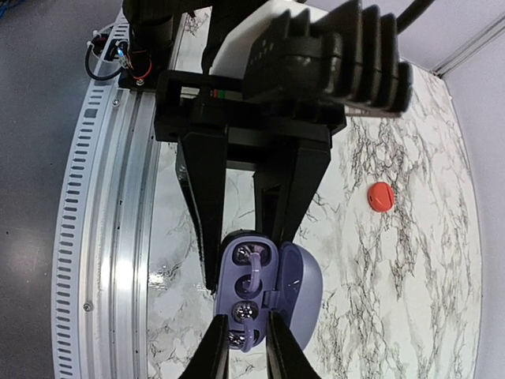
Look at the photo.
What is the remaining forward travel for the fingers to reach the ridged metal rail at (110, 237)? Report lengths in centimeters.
18.3 cm

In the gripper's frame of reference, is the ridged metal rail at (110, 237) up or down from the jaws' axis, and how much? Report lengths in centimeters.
down by 9.8 cm

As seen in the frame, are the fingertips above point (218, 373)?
yes

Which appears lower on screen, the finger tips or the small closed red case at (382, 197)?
the finger tips

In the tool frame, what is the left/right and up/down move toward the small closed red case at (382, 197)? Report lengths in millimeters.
right by 216 mm and down by 99 mm

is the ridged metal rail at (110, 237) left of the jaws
yes

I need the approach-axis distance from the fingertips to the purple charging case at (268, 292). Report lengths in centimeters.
2.7 cm

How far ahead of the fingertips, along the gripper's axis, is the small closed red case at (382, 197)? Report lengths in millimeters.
285 mm

